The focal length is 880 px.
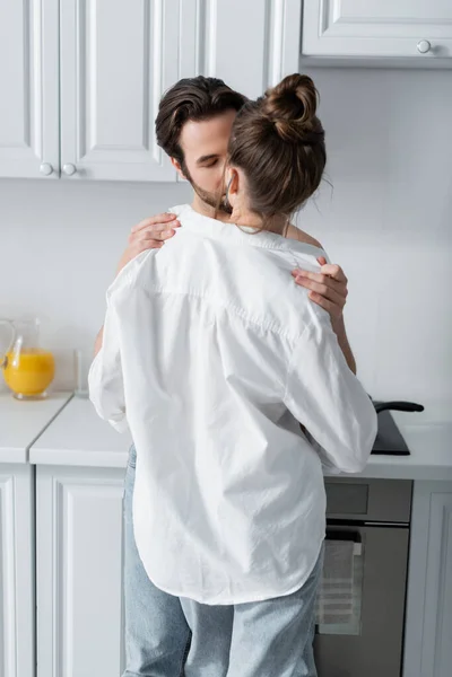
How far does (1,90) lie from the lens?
2.13 meters

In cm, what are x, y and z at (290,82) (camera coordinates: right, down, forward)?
(10, -39, 134)

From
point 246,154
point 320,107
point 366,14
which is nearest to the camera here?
point 246,154

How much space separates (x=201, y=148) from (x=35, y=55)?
24.6 inches

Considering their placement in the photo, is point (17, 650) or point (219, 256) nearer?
point (219, 256)

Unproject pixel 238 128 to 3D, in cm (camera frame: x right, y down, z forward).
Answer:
(2, -32, 134)

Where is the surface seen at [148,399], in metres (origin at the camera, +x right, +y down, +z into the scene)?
(-0.12, 0.10, 1.41)

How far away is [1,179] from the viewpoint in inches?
99.3

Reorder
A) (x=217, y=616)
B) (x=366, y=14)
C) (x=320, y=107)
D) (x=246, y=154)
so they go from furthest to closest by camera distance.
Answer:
(x=320, y=107) > (x=366, y=14) > (x=217, y=616) > (x=246, y=154)

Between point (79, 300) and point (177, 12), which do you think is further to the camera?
point (79, 300)

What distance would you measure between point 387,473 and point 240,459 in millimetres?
714

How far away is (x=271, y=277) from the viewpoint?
135 centimetres

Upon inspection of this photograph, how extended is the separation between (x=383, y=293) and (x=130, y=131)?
0.87 metres

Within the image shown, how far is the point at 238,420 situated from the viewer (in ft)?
4.62

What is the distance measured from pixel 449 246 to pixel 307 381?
129 centimetres

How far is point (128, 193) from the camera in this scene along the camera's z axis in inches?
99.0

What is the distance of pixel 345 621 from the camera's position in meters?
2.09

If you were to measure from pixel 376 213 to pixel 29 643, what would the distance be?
1.47 m

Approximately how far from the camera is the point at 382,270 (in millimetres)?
2520

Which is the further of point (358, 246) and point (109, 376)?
point (358, 246)

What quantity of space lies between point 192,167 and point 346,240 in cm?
83

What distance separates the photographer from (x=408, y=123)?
96.3 inches

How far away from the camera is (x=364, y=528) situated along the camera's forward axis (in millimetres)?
2072
